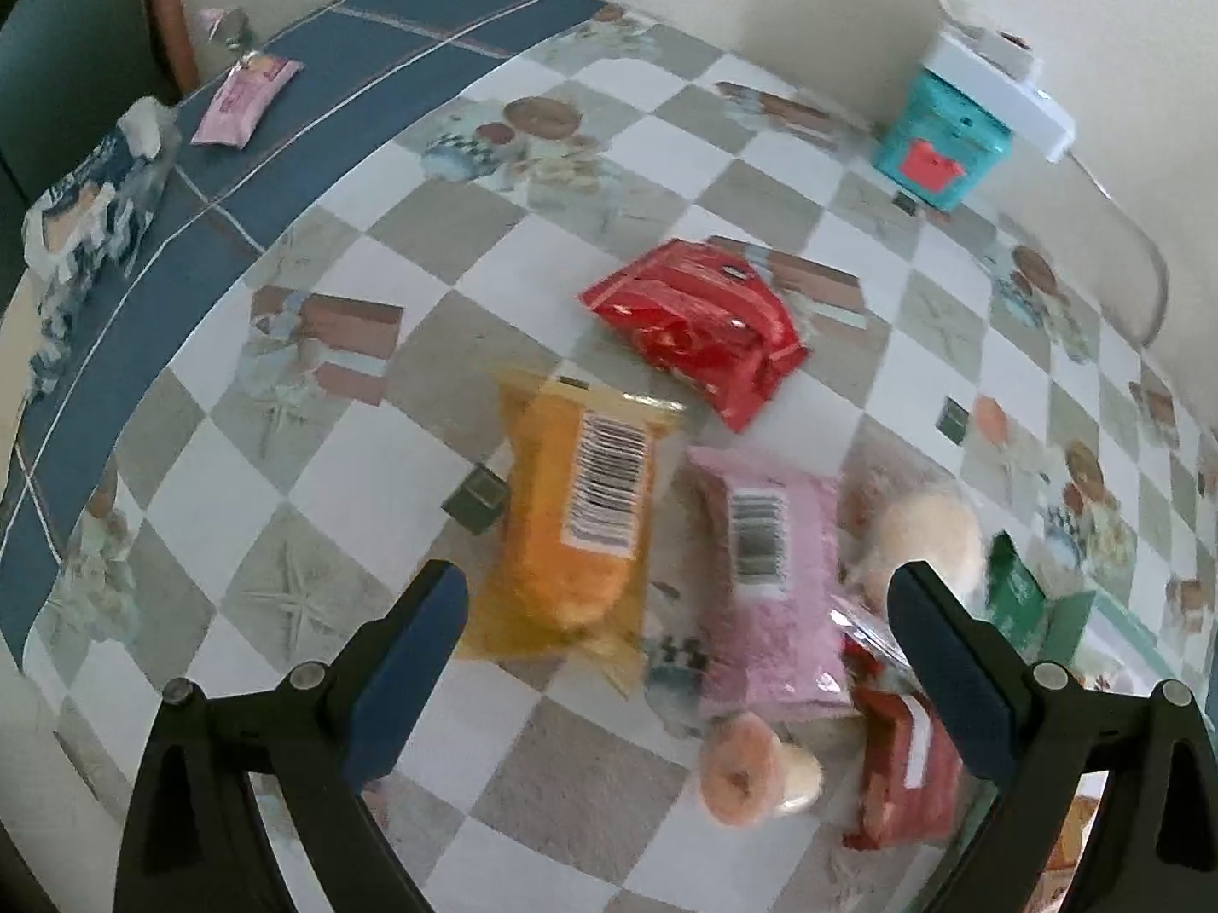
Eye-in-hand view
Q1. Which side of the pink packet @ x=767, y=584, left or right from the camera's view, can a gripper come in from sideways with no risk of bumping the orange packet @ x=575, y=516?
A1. right

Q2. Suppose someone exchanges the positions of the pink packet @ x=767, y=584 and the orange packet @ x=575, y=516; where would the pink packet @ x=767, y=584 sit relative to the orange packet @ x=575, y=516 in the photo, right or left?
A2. left

